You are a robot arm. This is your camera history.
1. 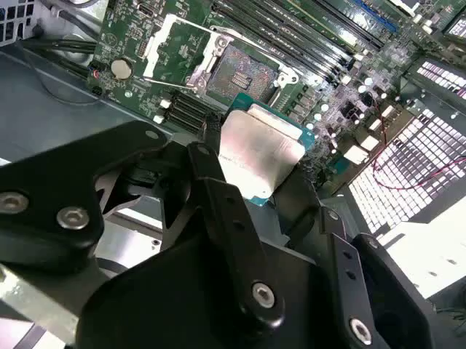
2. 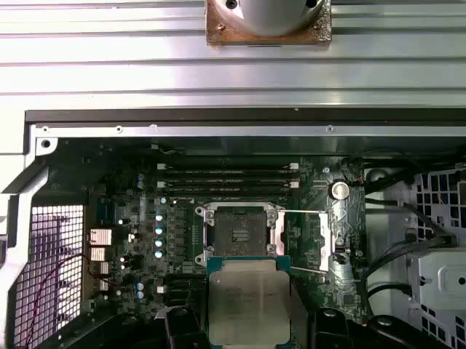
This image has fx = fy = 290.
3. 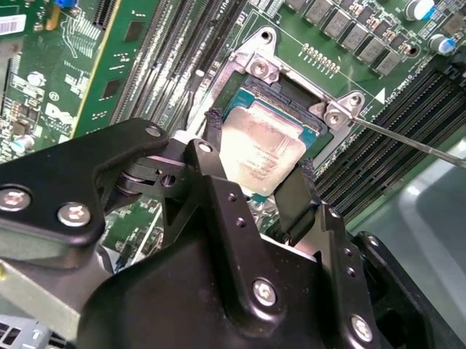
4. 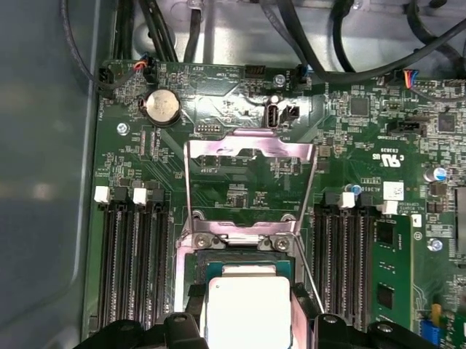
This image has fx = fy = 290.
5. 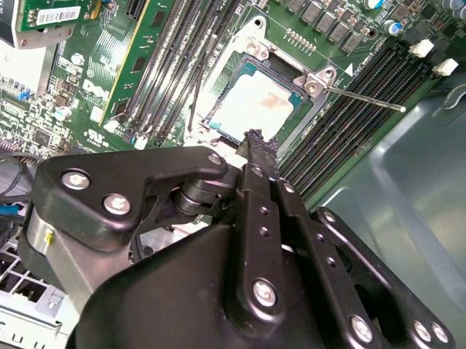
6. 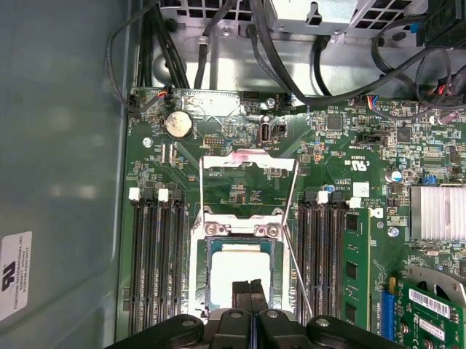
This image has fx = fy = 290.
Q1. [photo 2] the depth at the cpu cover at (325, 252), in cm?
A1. 32.3 cm

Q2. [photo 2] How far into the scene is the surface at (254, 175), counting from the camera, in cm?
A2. 33.2 cm

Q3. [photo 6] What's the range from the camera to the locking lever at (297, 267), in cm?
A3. 21.8 cm

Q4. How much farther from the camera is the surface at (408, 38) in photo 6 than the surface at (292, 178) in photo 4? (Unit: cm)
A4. 7.4 cm

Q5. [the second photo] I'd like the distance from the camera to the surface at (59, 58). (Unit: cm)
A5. 36.7 cm

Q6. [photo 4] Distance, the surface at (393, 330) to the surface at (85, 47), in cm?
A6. 19.7 cm

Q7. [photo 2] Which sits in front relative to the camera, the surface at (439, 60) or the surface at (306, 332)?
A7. The surface at (306, 332)

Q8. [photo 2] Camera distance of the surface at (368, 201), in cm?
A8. 34.2 cm

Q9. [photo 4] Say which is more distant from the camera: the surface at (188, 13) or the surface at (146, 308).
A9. The surface at (188, 13)

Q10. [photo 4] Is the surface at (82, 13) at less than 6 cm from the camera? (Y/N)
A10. N

